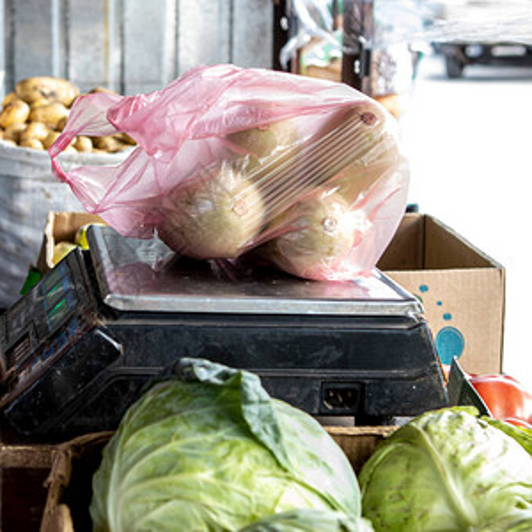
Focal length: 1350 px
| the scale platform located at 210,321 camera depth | 105 cm. |
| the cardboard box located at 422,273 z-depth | 140 cm. |
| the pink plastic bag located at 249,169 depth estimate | 113 cm. |
